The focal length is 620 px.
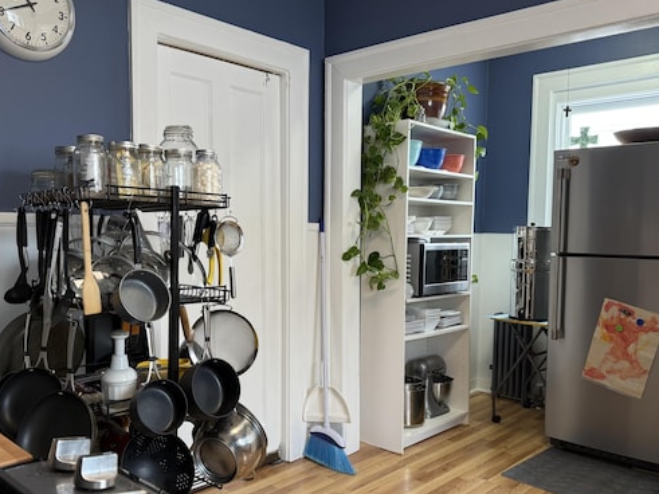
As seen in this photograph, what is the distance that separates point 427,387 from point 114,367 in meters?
2.68

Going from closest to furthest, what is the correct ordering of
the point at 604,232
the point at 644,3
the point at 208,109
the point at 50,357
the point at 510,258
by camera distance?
1. the point at 50,357
2. the point at 644,3
3. the point at 208,109
4. the point at 604,232
5. the point at 510,258

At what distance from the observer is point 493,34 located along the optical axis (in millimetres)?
2812

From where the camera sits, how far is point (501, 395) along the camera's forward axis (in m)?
4.83

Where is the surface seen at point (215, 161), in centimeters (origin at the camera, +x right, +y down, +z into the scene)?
(-38, -28, 204)

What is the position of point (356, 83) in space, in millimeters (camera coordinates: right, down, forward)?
(144, -889, 3437)

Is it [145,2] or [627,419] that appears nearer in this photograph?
[145,2]

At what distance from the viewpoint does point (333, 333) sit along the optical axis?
3.51 m

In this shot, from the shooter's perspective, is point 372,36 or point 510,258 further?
point 510,258

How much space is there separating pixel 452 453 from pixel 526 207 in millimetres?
2091

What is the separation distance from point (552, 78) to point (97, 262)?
3.92m

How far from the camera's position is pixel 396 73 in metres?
3.22

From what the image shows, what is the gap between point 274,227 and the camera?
3.28 meters

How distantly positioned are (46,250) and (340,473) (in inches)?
80.1

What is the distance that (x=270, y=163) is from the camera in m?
3.26

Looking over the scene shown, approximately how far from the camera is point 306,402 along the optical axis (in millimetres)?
3458

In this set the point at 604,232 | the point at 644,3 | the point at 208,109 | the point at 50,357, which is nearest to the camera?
the point at 50,357

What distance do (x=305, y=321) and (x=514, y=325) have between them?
1791 millimetres

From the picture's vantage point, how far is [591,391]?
3589 mm

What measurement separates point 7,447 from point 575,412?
3.41m

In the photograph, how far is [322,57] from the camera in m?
3.49

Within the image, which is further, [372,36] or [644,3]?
[372,36]

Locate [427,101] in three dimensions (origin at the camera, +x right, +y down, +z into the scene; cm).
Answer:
(59, -88, 382)
